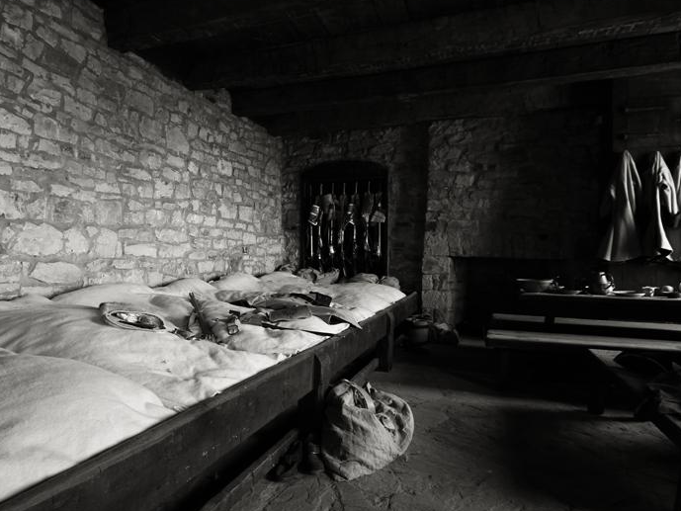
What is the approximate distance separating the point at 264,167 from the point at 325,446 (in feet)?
15.5

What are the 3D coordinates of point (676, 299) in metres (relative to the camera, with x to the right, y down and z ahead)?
(3.06, 0.41, 4.28)

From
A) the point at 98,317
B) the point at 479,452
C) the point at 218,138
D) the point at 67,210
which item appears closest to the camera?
the point at 98,317

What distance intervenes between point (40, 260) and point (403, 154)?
4.67 meters

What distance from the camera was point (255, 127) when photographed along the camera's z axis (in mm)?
6167

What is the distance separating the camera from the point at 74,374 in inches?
53.0

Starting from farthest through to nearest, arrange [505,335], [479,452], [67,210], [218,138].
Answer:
[218,138] > [505,335] > [67,210] > [479,452]

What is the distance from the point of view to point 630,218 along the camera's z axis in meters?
5.00

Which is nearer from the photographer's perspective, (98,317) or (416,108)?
(98,317)

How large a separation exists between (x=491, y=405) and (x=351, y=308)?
4.32 ft

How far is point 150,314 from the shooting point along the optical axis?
7.77 ft

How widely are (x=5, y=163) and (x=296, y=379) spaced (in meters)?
2.46

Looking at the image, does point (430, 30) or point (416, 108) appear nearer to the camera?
point (430, 30)

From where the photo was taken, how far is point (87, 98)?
349 centimetres

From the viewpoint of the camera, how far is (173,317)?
2810 mm

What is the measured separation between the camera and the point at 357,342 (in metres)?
3.26

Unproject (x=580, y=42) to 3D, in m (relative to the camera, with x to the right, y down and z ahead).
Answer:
(2.14, -1.90, 4.16)

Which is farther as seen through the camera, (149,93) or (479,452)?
(149,93)

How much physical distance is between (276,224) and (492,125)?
130 inches

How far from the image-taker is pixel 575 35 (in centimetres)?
358

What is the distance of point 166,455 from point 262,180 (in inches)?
211

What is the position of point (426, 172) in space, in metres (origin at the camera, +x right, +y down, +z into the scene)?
(1.16, -1.14, 6.20)

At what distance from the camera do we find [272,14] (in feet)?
10.3
